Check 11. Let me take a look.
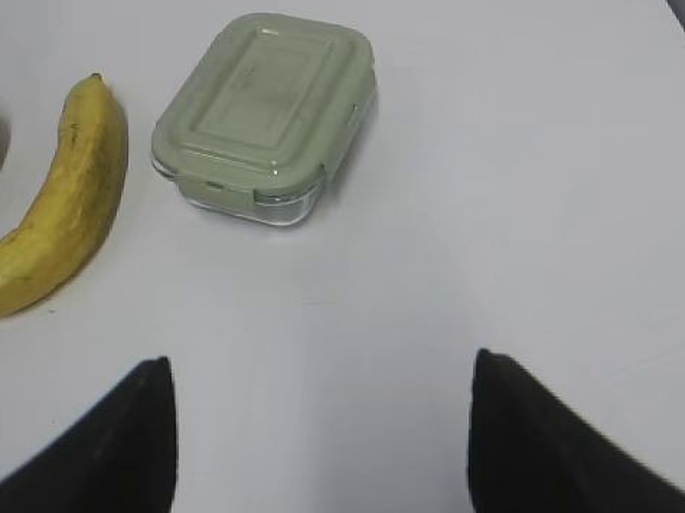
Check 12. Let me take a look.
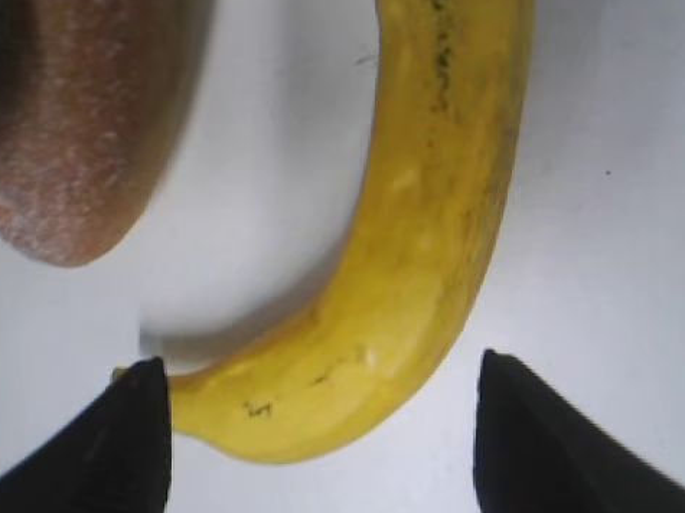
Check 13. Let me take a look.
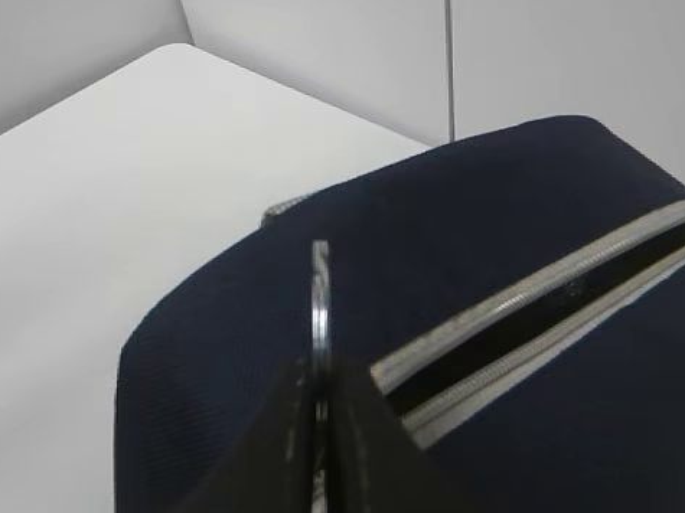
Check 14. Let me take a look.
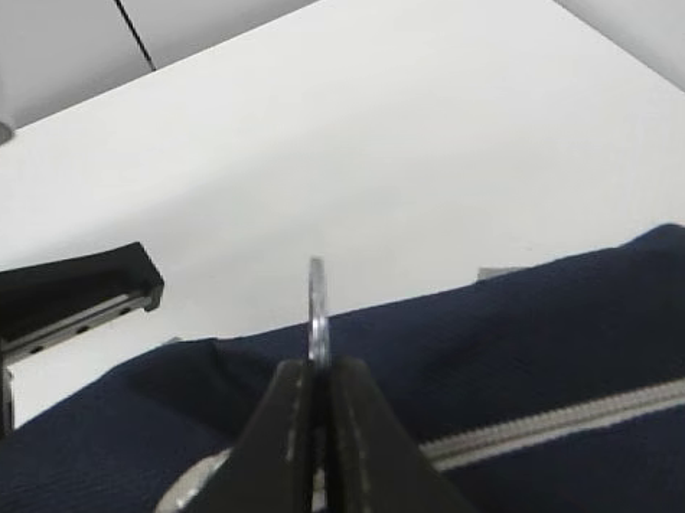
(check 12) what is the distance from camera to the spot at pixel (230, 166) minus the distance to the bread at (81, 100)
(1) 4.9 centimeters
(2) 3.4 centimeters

(1)

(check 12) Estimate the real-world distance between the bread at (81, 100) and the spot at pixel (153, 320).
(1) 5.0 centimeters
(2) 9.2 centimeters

(2)

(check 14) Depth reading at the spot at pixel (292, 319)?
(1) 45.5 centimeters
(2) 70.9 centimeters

(1)

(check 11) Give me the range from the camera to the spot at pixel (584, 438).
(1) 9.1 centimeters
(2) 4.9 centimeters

(1)

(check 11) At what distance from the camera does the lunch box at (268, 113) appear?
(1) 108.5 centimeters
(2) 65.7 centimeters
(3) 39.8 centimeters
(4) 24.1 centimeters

(3)

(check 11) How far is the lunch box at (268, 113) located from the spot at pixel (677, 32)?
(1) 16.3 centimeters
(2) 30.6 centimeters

(2)

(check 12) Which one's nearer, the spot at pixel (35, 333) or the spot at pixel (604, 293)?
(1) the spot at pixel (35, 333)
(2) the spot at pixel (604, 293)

(2)

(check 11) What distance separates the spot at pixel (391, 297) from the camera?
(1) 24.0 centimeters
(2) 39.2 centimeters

(2)

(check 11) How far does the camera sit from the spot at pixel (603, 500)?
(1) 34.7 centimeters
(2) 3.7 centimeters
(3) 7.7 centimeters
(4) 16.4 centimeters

(3)

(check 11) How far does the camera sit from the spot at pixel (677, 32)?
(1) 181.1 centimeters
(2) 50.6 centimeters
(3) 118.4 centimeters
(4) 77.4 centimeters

(2)

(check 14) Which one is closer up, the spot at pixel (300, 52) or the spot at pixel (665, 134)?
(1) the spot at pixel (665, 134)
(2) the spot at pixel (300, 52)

(1)

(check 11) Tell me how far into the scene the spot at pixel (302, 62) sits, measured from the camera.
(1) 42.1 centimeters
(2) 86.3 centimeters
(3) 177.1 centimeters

(1)

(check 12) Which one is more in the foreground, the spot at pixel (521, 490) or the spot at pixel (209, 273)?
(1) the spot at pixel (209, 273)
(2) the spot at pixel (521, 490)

(2)

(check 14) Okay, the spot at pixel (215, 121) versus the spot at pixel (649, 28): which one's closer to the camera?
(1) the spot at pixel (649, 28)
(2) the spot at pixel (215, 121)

(1)

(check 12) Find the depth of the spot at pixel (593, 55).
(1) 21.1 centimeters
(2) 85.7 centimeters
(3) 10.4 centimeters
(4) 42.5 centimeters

(1)

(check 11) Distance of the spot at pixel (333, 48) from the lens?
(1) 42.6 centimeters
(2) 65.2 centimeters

(1)

